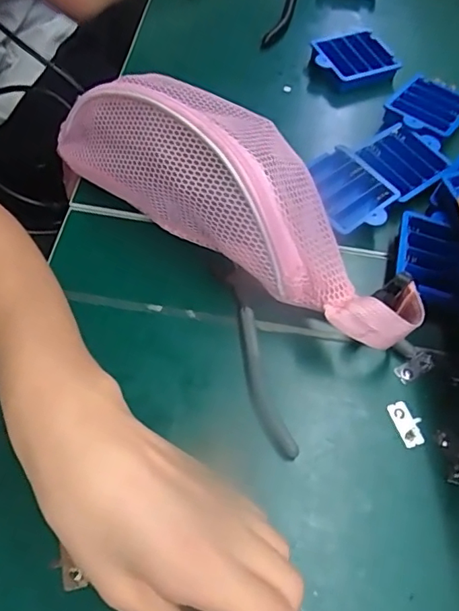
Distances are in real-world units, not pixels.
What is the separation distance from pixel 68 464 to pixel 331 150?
1.114ft

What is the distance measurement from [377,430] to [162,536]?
0.183 metres

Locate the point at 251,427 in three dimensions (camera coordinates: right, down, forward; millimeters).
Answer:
(14, 77, 339)

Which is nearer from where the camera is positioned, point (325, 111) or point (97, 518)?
point (97, 518)

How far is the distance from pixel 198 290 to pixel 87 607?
207 millimetres

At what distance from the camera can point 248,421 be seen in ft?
1.117

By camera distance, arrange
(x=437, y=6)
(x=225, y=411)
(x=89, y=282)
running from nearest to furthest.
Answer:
(x=225, y=411) < (x=89, y=282) < (x=437, y=6)

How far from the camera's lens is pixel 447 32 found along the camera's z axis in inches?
24.18

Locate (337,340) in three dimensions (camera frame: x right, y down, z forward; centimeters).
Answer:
(7.6, 2.5, 37.9)

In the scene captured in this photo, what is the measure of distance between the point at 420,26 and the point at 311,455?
1.732ft

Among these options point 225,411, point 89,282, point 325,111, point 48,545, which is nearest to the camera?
point 48,545

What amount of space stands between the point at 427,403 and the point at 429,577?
0.347 ft

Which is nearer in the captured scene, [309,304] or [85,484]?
[85,484]

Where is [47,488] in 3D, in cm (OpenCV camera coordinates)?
(-8.0, 8.0, 23.3)

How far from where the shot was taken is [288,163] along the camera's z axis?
1.195 ft

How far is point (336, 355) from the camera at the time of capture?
1.246 feet

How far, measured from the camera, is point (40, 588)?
0.284 meters

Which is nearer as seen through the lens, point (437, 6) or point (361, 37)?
point (361, 37)

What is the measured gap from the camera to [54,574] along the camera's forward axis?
289 millimetres

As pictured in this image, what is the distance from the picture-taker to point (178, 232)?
0.396m

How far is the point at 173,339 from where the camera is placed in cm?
36.8

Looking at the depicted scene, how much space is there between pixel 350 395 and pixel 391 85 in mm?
331

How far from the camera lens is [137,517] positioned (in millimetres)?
216
